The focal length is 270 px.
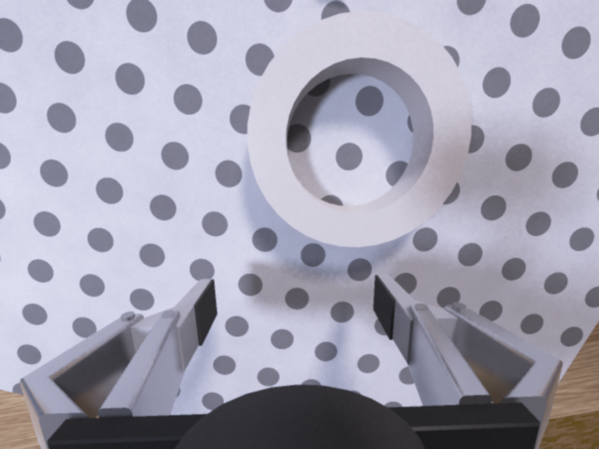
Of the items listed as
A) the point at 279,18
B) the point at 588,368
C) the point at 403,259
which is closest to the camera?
the point at 279,18

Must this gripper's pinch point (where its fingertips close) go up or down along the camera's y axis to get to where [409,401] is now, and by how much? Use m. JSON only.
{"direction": "down", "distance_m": 0.097}

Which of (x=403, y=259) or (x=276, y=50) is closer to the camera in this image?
(x=276, y=50)

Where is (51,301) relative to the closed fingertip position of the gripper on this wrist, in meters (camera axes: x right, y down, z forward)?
(-0.164, 0.015, 0.038)

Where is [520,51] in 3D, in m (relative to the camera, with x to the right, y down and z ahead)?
(0.125, -0.097, 0.151)

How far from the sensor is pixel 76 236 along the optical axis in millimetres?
170

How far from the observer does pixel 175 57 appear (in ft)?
0.486

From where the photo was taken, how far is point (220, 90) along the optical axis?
0.152m

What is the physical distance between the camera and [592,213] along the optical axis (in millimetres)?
173

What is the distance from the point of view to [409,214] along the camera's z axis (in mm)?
146

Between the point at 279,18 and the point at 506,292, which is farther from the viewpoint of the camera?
the point at 506,292

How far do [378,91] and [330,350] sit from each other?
17.3 centimetres

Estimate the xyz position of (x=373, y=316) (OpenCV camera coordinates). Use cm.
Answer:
(5.2, 6.4, 18.6)

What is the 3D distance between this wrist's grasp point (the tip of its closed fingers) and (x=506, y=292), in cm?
15.1

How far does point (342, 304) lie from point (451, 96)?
13.8 cm

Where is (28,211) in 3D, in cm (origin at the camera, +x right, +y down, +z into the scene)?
(-16.8, -0.8, 16.6)

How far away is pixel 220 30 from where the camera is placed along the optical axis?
146mm

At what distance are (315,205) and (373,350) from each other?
0.120 m

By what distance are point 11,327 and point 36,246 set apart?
6.5 cm

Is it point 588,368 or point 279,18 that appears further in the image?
point 588,368

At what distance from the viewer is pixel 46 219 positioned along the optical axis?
16.7 centimetres

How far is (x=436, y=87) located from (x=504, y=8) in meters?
0.069

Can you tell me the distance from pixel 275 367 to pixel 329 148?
15.7 centimetres

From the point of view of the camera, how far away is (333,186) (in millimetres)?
166

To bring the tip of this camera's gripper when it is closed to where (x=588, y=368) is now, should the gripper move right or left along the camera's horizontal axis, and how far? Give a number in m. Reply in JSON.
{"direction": "right", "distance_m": 0.222}

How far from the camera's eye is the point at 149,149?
0.159m

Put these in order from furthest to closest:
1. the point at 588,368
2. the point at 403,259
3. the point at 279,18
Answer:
1. the point at 588,368
2. the point at 403,259
3. the point at 279,18
